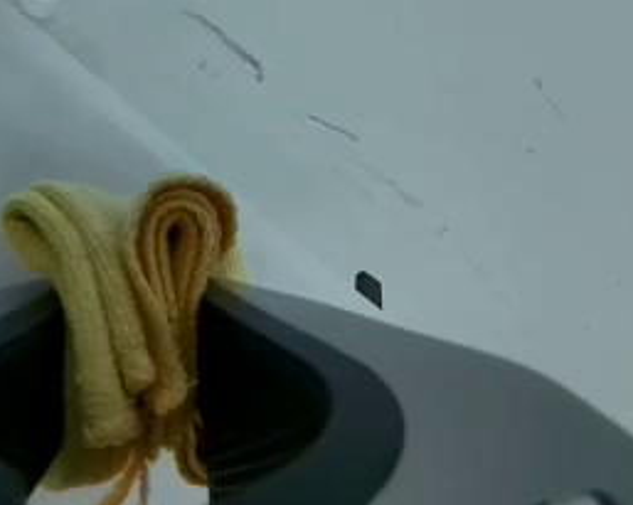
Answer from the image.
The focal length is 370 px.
Estimate how far from the lens the yellow cloth located at (114, 284) is. (Unit: cm) Answer: 9.1
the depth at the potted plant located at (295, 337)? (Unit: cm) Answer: potted plant not visible
Please identify which of the spot at (341, 129) and the spot at (205, 232) is nearest the camera. Answer: spot at (205, 232)
Let me know the depth of the spot at (195, 341). (Unit: cm) Answer: 10.8
